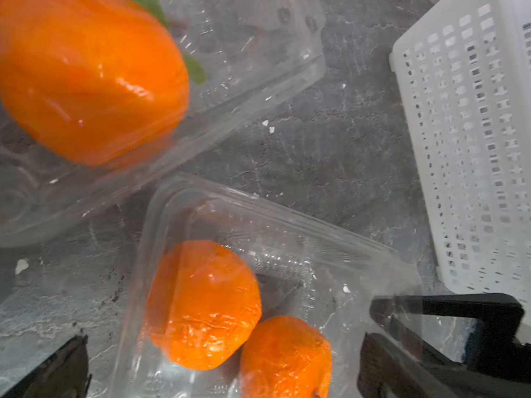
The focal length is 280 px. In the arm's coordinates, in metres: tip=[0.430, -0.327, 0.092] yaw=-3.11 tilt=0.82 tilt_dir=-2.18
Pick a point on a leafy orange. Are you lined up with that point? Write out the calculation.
Leafy orange: at (88, 71)
Spot straight below the gripper: (184, 330)
Gap right in the image ≈ -0.048 m
Gap up in the image ≈ 0.085 m
Image right, in the arm's axes = (cos(yaw), sin(yaw)) = (cos(-3.11), sin(-3.11)) = (-1.000, -0.032)
Image up, in the arm's axes = (-sin(yaw), cos(yaw)) = (0.032, -1.000)
Move = gap right * image right + gap up * image up = -0.048 * (-1.000, -0.032) + 0.085 * (0.032, -1.000) = (0.051, -0.083) m
New position = tip + move = (0.430, -0.327) + (0.051, -0.083) = (0.481, -0.410) m
Distance to move = sqrt(0.051^2 + (-0.083)^2) = 0.097 m
Lined up (within 0.02 m)? 0.097 >= 0.02, so no
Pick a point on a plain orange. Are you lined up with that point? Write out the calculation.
Plain orange: at (203, 305)
Spot straight below the gripper: (184, 330)
Gap right in the image ≈ 0.008 m
Gap up in the image ≈ 0.010 m
Image right, in the arm's axes = (cos(yaw), sin(yaw)) = (cos(-3.11), sin(-3.11)) = (-1.000, -0.032)
Image up, in the arm's axes = (-sin(yaw), cos(yaw)) = (0.032, -1.000)
Move = gap right * image right + gap up * image up = 0.008 * (-1.000, -0.032) + 0.010 * (0.032, -1.000) = (-0.008, -0.010) m
New position = tip + move = (0.430, -0.327) + (-0.008, -0.010) = (0.422, -0.337) m
Distance to move = sqrt((-0.008)^2 + (-0.010)^2) = 0.013 m
Lined up (within 0.02 m)? 0.013 < 0.02, so yes
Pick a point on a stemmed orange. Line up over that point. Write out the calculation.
Stemmed orange: at (285, 372)
Spot straight below the gripper: (184, 330)
Gap right in the image ≈ 0.057 m
Gap up in the image ≈ -0.027 m
Image right, in the arm's axes = (cos(yaw), sin(yaw)) = (cos(-3.11), sin(-3.11)) = (-1.000, -0.032)
Image up, in the arm's axes = (-sin(yaw), cos(yaw)) = (0.032, -1.000)
Move = gap right * image right + gap up * image up = 0.057 * (-1.000, -0.032) + (-0.027) * (0.032, -1.000) = (-0.058, 0.025) m
New position = tip + move = (0.430, -0.327) + (-0.058, 0.025) = (0.372, -0.302) m
Distance to move = sqrt((-0.058)^2 + 0.025^2) = 0.063 m
Lined up before the move (within 0.02 m)? 0.063 >= 0.02, so no
